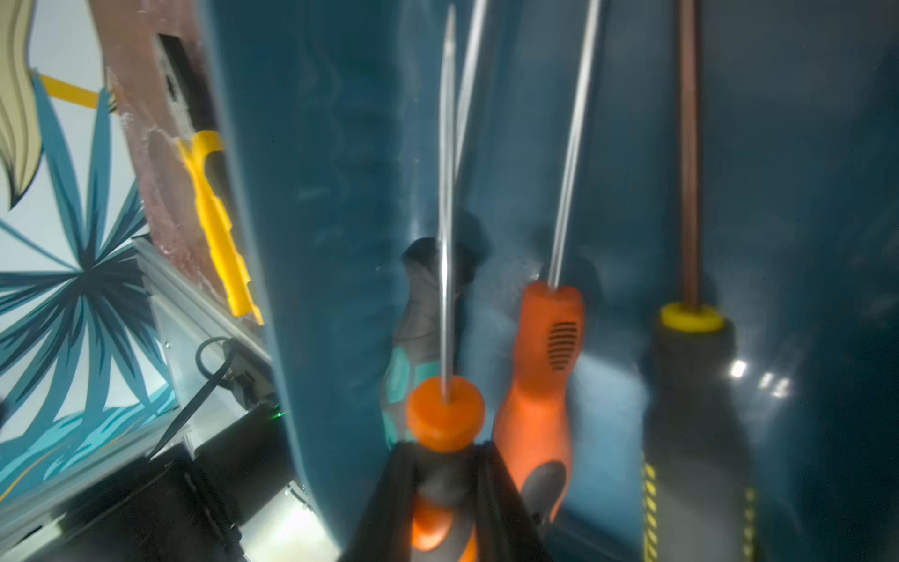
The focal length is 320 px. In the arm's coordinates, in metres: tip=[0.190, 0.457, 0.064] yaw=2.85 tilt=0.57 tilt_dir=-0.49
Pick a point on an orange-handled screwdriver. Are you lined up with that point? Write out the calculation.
Orange-handled screwdriver: at (532, 430)
Where the gripper would land: (444, 457)
Offset right in the picture ≈ 0.018 m
Offset up in the picture ≈ -0.002 m
Picture right, in the arm's axes = (cos(yaw), sin(yaw)) = (cos(2.85), sin(2.85)) = (-0.958, 0.287)
Picture up, in the arm's axes = (-sin(yaw), cos(yaw)) = (-0.287, -0.958)
Move = offset right × picture right + offset up × picture up = 0.018 × (-0.958, 0.287) + (-0.002) × (-0.287, -0.958) = (-0.017, 0.007) m
New position = tip + move = (0.190, 0.457) + (-0.017, 0.007) = (0.173, 0.464) m
Length of the move = √((-0.017)² + 0.007²) = 0.018 m
Lined up (within 0.02 m)? 0.018 < 0.02, so yes
